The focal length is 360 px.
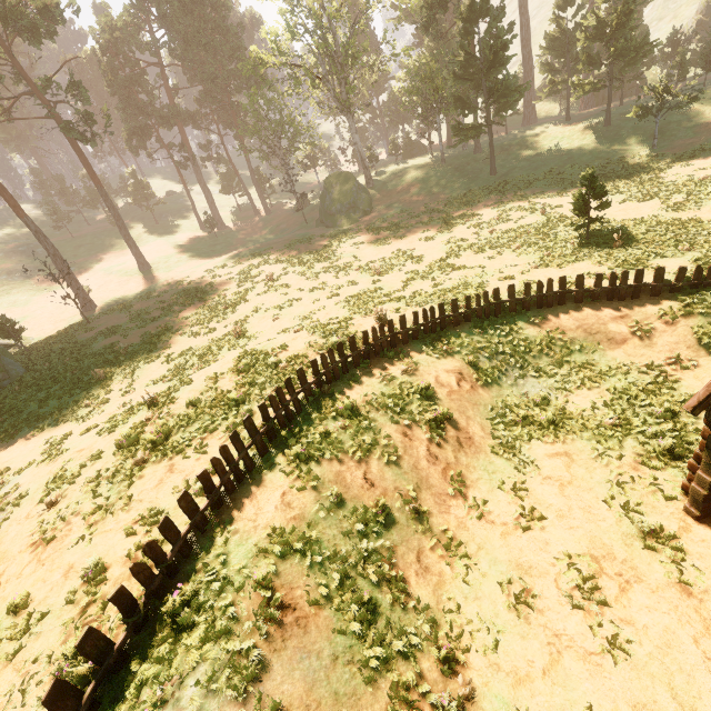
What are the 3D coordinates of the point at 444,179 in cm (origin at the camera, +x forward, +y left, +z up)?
(3844, -967, 1904)

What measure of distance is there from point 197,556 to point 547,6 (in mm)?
109116

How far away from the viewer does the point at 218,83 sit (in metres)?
47.6

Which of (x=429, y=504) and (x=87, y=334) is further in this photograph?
(x=87, y=334)

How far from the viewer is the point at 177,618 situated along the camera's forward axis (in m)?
6.36

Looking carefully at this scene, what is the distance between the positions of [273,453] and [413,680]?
5.85 meters

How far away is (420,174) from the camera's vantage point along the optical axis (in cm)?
4072

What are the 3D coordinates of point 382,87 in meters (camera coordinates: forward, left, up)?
(63.56, -4.87, 47.97)

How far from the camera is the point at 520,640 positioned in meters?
7.15

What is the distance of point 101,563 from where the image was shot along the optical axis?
741 cm

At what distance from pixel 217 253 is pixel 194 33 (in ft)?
80.5

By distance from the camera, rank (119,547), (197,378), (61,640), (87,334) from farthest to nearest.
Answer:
1. (87,334)
2. (197,378)
3. (119,547)
4. (61,640)

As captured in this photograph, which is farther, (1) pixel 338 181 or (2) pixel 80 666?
(1) pixel 338 181

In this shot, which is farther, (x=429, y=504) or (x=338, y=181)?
(x=338, y=181)

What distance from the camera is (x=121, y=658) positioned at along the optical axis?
579 cm

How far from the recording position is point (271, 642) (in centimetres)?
618

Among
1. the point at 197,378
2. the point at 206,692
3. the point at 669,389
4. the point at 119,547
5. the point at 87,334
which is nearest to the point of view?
the point at 206,692

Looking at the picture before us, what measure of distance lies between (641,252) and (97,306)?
141 feet

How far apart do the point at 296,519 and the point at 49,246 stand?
37.1 meters

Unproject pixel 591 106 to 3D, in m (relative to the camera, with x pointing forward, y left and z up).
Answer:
(44.00, -29.22, 30.87)

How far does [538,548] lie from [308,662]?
225 inches

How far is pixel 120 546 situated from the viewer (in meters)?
7.96

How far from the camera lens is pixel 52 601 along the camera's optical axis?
23.1 feet
